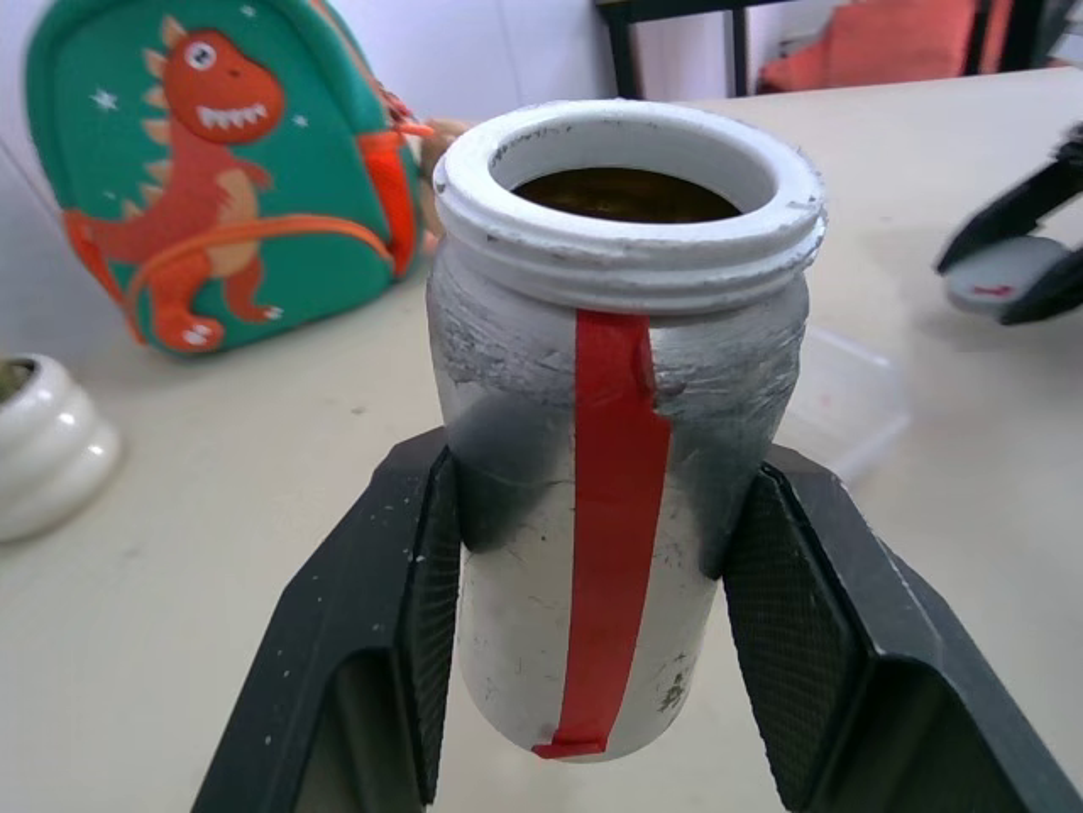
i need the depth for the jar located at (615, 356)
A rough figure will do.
The jar located at (615, 356) sits about 6 centimeters away.

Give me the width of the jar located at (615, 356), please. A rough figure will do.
I'd estimate 4 centimeters.

